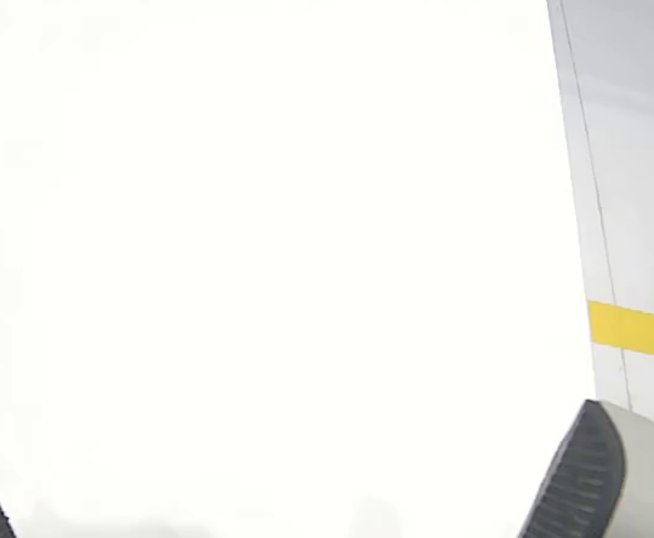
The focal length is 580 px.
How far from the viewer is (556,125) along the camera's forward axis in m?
0.34

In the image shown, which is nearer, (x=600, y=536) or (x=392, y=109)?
(x=600, y=536)

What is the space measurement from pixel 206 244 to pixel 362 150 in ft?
0.31

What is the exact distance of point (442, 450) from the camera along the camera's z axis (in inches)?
8.44

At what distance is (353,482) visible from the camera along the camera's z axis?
0.20m

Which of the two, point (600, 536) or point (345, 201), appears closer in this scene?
point (600, 536)

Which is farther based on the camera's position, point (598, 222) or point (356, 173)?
point (598, 222)

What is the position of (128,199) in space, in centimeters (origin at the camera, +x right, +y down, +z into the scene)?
(-8.7, -2.8, 25.6)

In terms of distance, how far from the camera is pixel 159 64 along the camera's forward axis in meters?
0.31

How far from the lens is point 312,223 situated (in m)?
0.27

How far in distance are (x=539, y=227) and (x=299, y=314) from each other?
0.13 metres

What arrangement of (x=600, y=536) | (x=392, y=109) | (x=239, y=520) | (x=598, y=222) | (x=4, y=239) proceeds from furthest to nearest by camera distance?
(x=598, y=222) → (x=392, y=109) → (x=4, y=239) → (x=239, y=520) → (x=600, y=536)

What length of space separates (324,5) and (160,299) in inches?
8.58

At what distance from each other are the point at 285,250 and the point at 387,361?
0.07 m

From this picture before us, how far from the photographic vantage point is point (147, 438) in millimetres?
196

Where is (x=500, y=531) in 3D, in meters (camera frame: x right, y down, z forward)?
(0.062, 0.096, 0.200)

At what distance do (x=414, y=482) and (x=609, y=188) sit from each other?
4.140 feet

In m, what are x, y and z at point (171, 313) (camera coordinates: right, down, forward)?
(-0.062, 0.019, 0.228)

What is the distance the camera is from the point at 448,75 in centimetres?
34.6

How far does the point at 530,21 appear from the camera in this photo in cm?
39.4

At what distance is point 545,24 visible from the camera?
0.39m

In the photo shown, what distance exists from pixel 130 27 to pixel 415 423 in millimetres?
250

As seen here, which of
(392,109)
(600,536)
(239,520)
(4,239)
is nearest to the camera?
(600,536)
